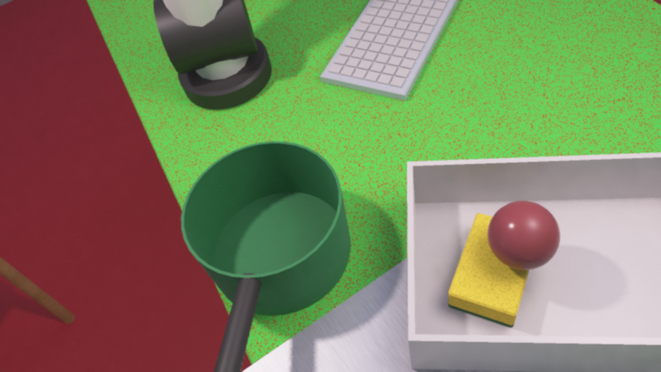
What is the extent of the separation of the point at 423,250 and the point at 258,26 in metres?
0.495

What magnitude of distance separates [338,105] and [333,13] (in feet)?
0.677

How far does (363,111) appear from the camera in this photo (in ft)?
2.514

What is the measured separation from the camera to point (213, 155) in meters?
0.760

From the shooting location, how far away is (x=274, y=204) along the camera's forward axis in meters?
0.691

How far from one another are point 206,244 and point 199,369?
81.0cm

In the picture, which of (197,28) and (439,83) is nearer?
(197,28)

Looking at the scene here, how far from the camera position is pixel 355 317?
0.591m

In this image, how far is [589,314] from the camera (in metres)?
0.552

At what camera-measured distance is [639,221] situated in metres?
0.603

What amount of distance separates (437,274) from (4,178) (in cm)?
170.1

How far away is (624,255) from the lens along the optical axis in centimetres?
58.3

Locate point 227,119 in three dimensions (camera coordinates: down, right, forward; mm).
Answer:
(-95, -147, 797)

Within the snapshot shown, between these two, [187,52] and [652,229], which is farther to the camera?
[187,52]

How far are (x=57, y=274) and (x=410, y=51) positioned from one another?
124.6 cm

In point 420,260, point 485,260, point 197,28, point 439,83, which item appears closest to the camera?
point 485,260

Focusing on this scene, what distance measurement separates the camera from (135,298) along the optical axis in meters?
1.480

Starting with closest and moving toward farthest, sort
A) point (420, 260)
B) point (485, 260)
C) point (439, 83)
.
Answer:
point (485, 260) → point (420, 260) → point (439, 83)

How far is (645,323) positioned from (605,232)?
0.103 meters

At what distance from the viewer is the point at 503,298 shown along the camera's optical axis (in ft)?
1.776

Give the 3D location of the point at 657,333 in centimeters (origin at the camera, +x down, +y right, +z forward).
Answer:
(14.0, 31.1, 53.2)

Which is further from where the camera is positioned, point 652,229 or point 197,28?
point 197,28

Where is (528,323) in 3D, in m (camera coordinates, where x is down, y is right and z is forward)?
(0.137, 0.197, 0.556)
